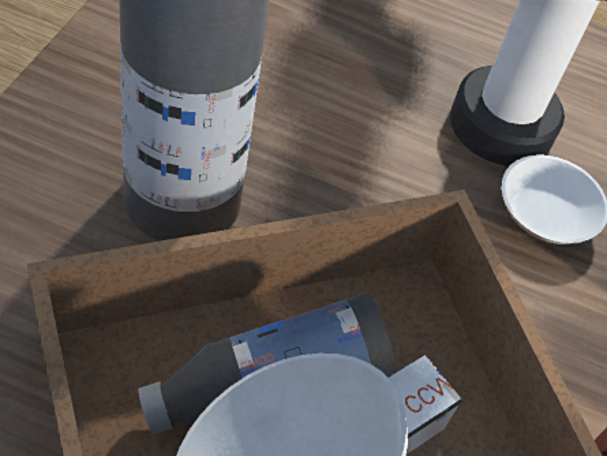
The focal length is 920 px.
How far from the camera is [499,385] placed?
24.81 inches

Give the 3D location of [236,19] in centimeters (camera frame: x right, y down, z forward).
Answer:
(-3.7, -11.7, 52.4)

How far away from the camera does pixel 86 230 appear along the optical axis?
678 mm

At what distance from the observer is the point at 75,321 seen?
616 mm

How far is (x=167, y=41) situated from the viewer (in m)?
0.530

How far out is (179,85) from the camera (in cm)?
55.4

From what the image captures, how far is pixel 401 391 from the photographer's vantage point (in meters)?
0.578

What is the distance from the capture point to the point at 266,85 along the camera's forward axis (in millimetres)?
795

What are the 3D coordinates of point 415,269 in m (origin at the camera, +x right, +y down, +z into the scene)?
(0.085, 0.032, 0.695)

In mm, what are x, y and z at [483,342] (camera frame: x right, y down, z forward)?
(128, 81, 643)

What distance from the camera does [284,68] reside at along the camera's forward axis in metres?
0.810

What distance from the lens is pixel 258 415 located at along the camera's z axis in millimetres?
541
